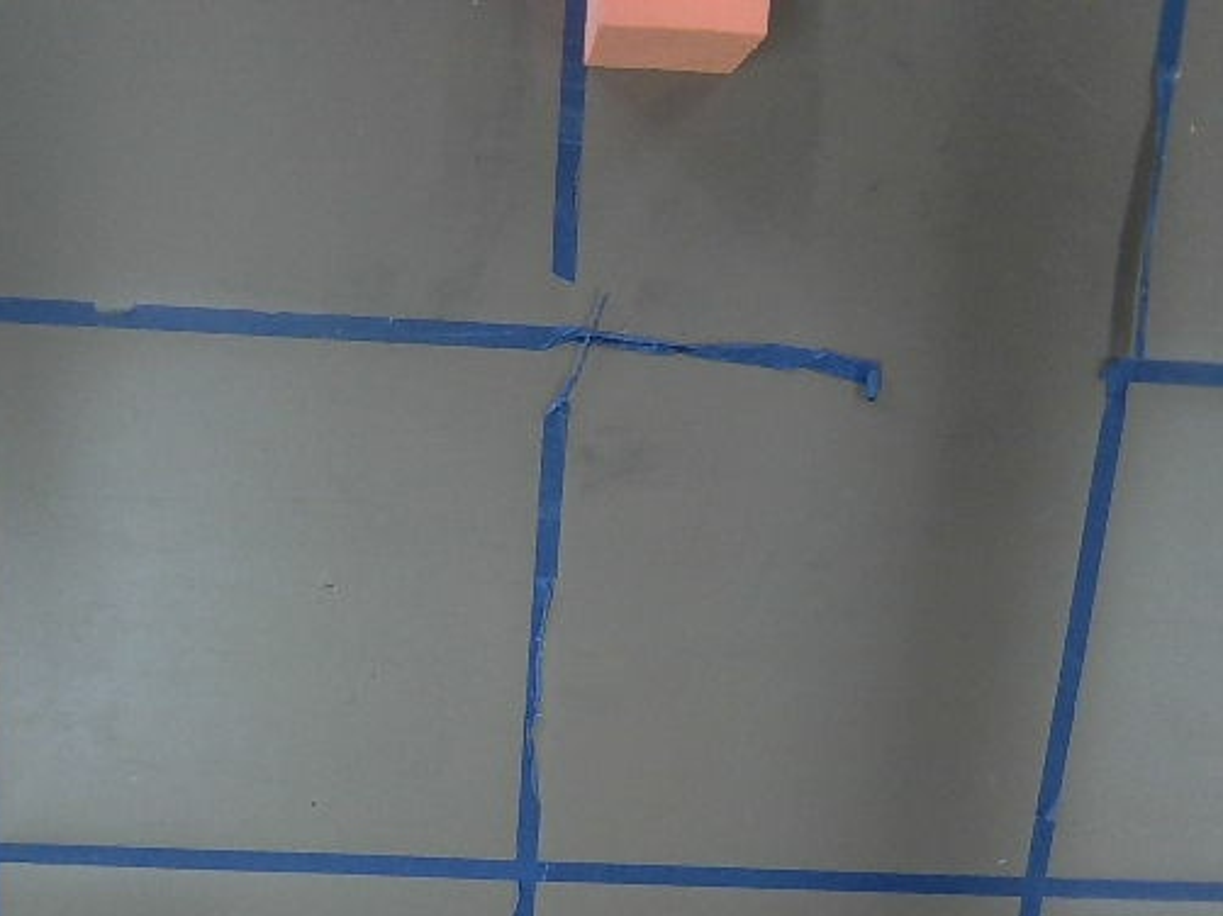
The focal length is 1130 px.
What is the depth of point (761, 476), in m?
0.483
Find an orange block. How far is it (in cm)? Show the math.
Position in the image: (717, 37)
Opposite edges: (585, 36), (763, 36)
Apparent size = 763 - 585 = 178 px
Actual size ≈ 6.3 cm
Depth = focal length × actual size / apparent size = 1130 × 6.3 / 178 = 40.0 cm
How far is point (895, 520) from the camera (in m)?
0.489
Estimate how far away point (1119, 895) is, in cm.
53.2
